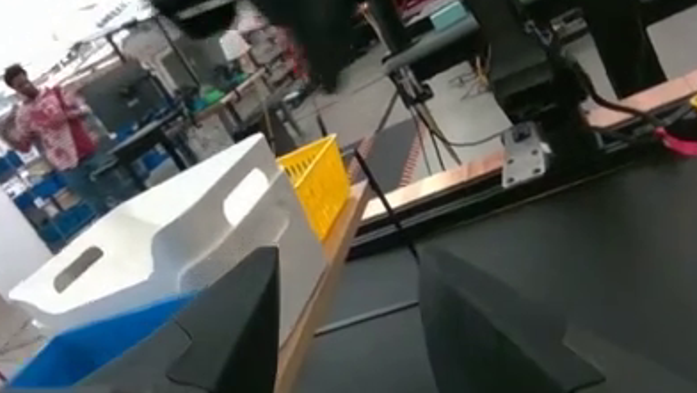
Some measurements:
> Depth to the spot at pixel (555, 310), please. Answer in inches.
20.0 in
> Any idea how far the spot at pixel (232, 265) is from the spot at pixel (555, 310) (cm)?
29.9 cm
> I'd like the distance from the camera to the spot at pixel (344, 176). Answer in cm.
54.6 cm
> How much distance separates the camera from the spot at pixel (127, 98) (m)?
3.832 m
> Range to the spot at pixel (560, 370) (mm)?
65 mm
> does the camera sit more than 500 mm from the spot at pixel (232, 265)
nope
